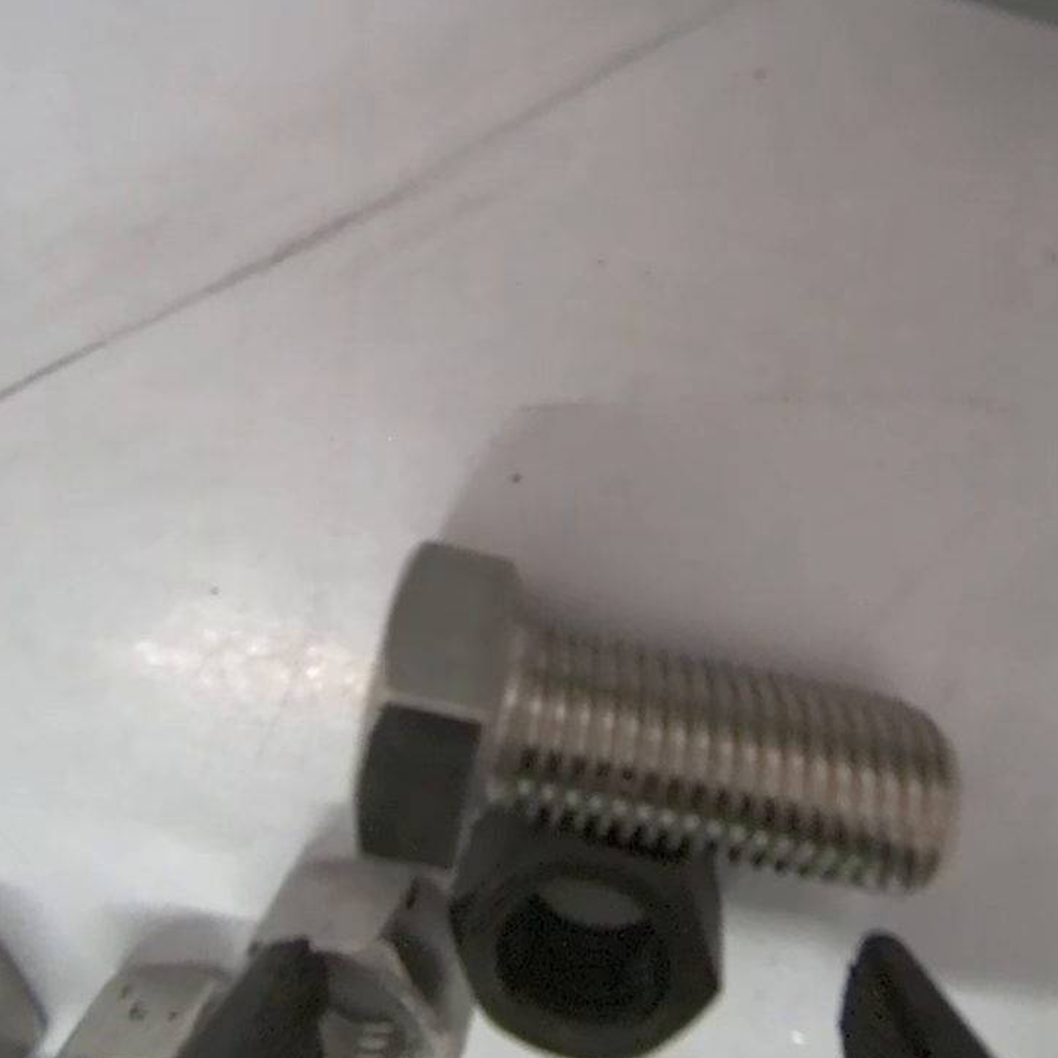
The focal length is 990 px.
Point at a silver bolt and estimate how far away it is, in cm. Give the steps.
Location: (654, 748)
Edge pixels: (373, 691), (951, 827)
Apparent size = sqrt((951 - 373)^2 + (827 - 691)^2) = 594 px
Physical size ≈ 4.7 cm
Depth = focal length * physical size / apparent size = 990 * 4.7 / 594 = 7.8 cm
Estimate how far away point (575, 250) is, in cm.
8.7
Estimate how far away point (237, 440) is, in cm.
9.6
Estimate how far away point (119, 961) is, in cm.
11.6
